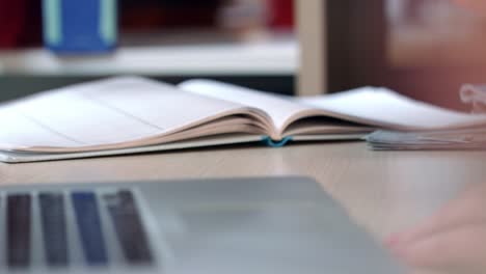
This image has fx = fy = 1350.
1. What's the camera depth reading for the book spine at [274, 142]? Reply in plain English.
Estimated at 835 mm.
